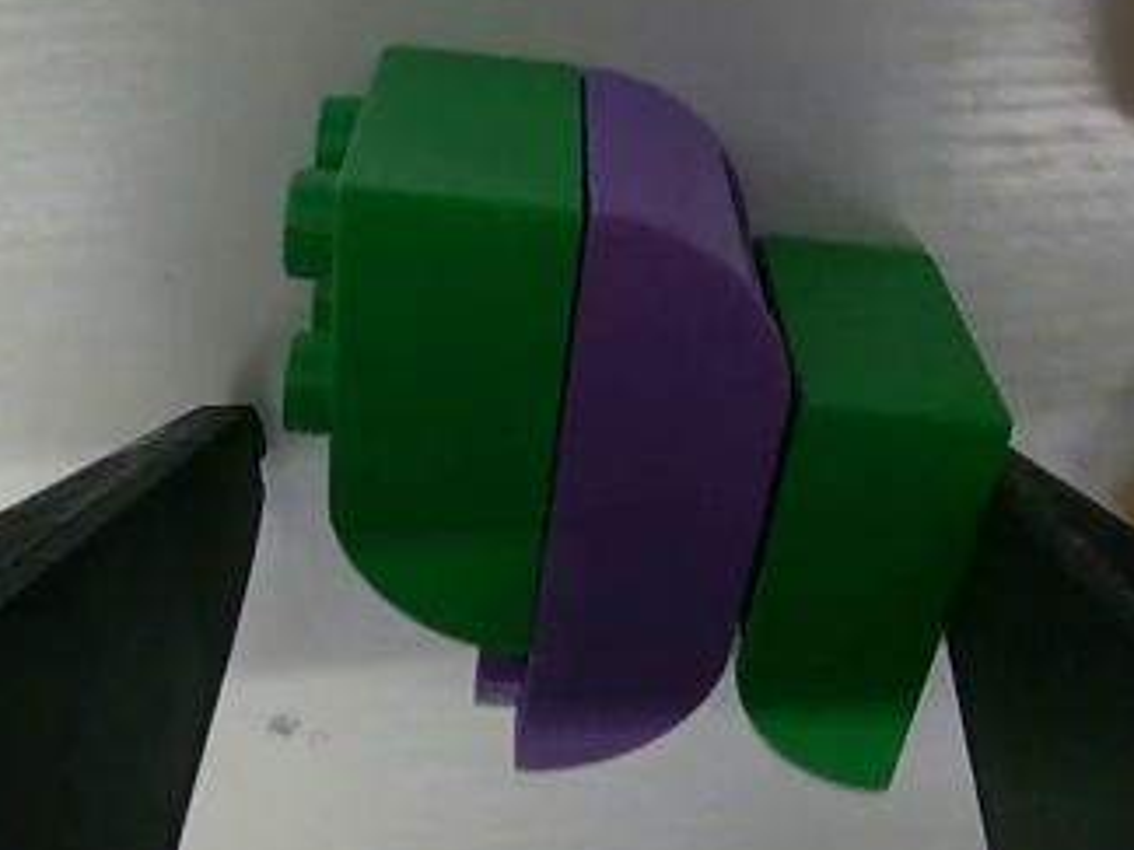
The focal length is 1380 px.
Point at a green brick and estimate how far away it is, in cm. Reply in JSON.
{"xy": [901, 428], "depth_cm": 11.4}
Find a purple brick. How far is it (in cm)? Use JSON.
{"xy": [677, 393], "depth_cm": 11.1}
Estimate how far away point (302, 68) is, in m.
0.132
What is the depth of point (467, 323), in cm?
10.8
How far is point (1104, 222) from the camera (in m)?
0.145
